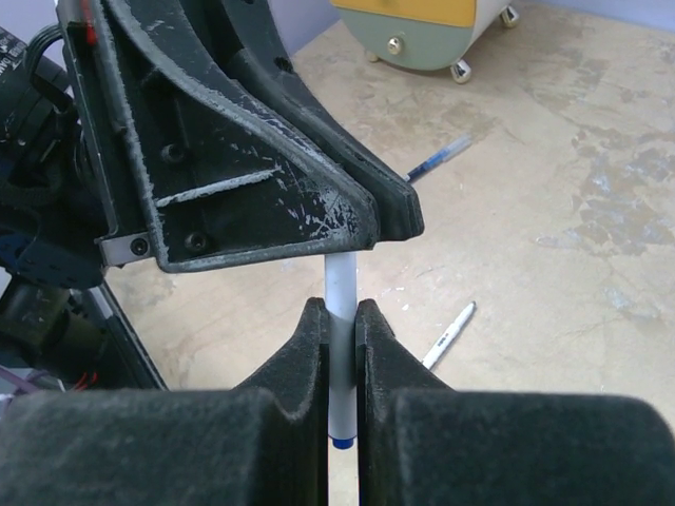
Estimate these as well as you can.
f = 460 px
how far away is the spot at pixel (218, 213) from the camera in this shot
Use a full sentence.
=> The camera's distance to the spot at pixel (218, 213) comes out to 5.6 inches.
how far away is the spot at pixel (618, 199) from the camera in this shot
Use a full sentence.
=> The camera's distance to the spot at pixel (618, 199) comes out to 17.1 inches.
how far away is the spot at pixel (43, 307) from the camera in this shot
Use a full sentence.
=> The camera's distance to the spot at pixel (43, 307) comes out to 16.9 inches.
how far away is the spot at pixel (580, 172) from the camera in this shot
Use a full sentence.
=> The camera's distance to the spot at pixel (580, 172) comes out to 18.3 inches.
how far away is the spot at pixel (489, 110) from the camera in this shot
Use a full sentence.
=> The camera's distance to the spot at pixel (489, 110) comes out to 21.9 inches.
how far away is the spot at pixel (247, 109) from the camera in this shot
Use a full sentence.
=> The camera's distance to the spot at pixel (247, 109) comes out to 4.9 inches.
